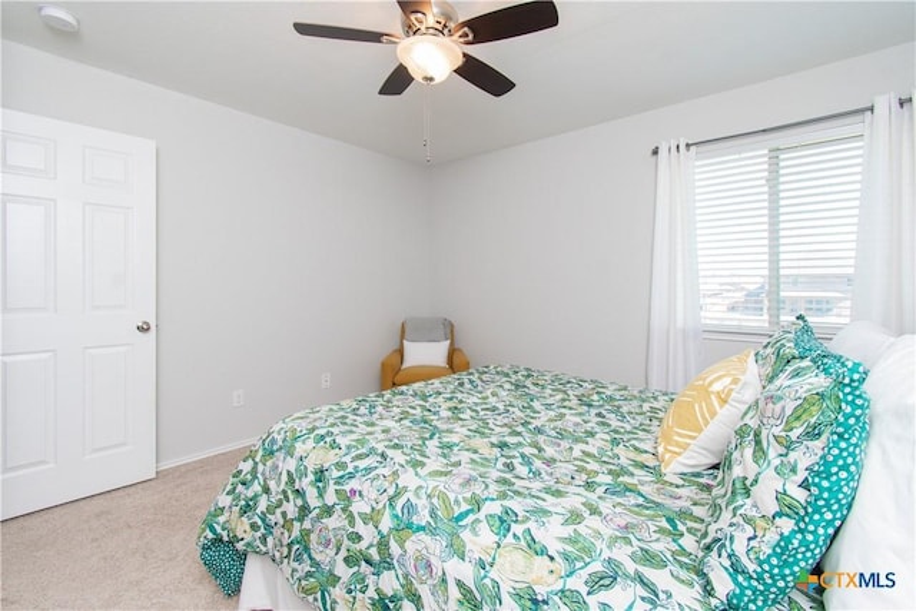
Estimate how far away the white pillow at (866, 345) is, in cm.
133.3
